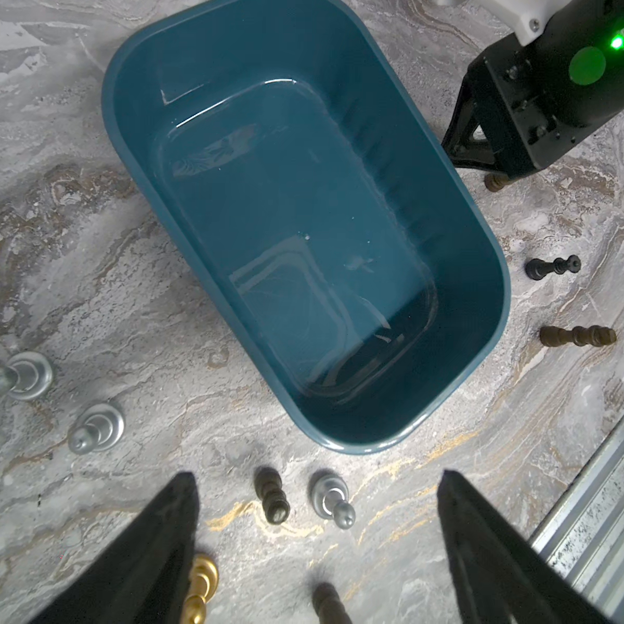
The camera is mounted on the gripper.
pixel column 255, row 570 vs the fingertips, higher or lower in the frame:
Lower
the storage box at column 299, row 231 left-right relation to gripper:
Left
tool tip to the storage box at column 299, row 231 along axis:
7.0 inches
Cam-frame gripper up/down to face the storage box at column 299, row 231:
Up
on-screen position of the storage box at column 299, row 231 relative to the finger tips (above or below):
Above
